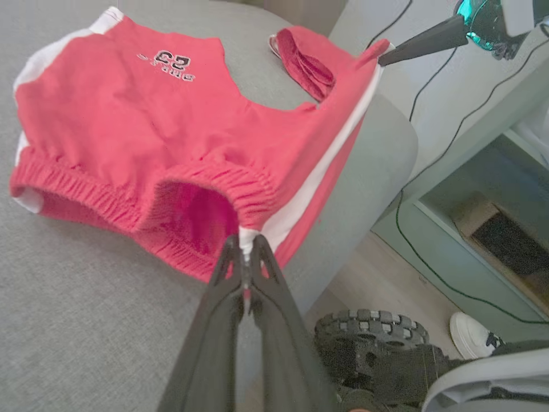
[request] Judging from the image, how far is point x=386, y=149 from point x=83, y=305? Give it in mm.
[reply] ~465 millimeters
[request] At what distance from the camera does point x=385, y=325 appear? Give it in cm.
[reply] 46.0 centimeters or so.
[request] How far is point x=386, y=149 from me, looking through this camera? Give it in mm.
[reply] It's about 478 millimeters away.
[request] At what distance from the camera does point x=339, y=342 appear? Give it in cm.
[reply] Point x=339, y=342 sits about 47.9 centimeters away.
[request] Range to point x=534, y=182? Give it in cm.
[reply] It's about 74.8 centimeters away.
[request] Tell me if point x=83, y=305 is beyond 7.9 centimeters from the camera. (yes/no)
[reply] yes
